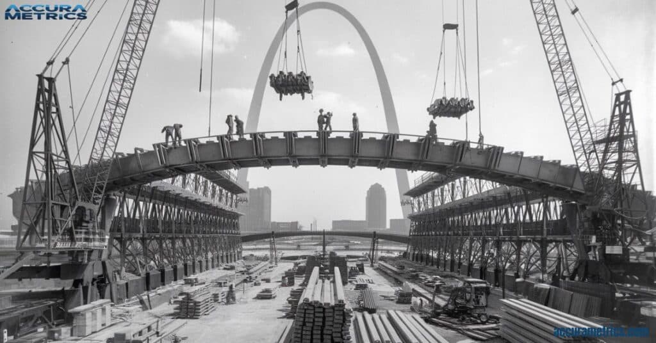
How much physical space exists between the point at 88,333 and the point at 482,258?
31.8 metres

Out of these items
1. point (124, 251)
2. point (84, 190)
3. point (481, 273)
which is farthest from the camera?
point (481, 273)

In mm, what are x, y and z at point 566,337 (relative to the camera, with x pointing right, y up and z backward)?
(7054, -4914, -12570)

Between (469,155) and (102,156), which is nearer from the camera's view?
(469,155)

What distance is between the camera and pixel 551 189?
2362 centimetres

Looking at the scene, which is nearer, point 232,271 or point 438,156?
point 438,156

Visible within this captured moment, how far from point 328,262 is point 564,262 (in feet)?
69.4

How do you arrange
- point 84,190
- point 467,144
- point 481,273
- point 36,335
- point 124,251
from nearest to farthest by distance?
point 36,335 → point 467,144 → point 84,190 → point 124,251 → point 481,273

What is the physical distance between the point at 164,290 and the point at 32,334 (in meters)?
11.3

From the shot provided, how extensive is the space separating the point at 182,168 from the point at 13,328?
968cm

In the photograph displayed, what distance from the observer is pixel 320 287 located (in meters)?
20.5

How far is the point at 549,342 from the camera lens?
13445 mm

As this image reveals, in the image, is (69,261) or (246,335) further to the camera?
(69,261)

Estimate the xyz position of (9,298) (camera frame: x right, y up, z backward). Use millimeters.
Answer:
(-15333, -6130, -20500)

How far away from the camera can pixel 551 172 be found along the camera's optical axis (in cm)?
2247

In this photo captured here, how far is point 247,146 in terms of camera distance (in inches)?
831

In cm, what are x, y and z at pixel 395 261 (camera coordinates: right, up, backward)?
(1093, -1455, -6875)

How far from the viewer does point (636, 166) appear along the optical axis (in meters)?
24.1

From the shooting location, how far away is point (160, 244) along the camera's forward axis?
120 feet

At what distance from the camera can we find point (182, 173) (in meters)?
22.8

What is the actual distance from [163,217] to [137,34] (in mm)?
17832

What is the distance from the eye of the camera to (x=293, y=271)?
40.7 m

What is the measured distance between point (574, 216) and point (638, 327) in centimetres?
885
